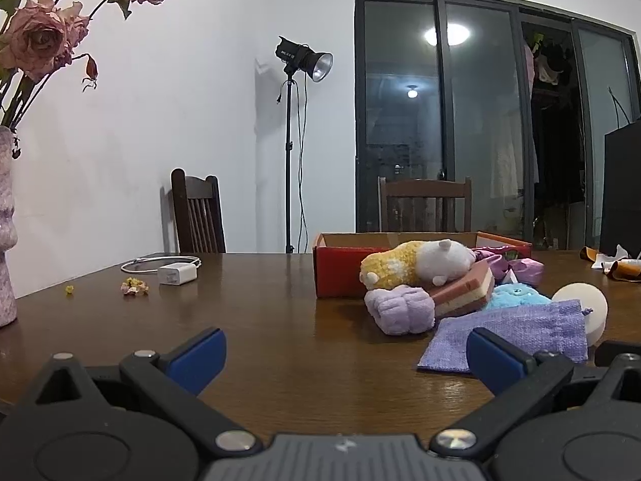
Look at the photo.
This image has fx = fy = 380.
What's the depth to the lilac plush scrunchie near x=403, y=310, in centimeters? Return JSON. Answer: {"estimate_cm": 36}
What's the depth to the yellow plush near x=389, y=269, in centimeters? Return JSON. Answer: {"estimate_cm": 44}
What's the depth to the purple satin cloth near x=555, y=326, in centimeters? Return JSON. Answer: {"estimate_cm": 27}
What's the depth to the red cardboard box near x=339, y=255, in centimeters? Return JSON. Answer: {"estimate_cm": 51}
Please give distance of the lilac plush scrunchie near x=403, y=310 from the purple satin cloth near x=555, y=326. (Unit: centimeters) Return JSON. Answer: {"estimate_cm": 15}
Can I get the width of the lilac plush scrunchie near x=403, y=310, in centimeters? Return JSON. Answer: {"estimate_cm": 7}
